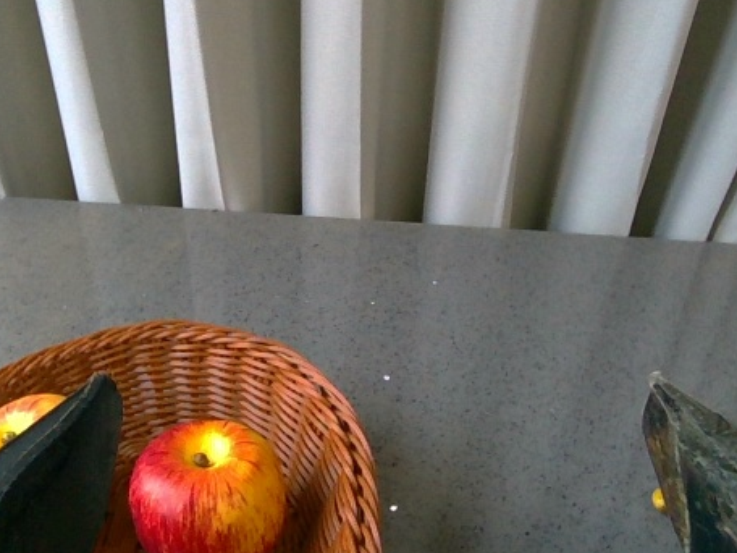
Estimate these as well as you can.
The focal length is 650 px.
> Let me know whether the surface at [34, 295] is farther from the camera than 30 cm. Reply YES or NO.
YES
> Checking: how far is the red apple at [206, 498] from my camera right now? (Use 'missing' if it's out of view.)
27.9 cm
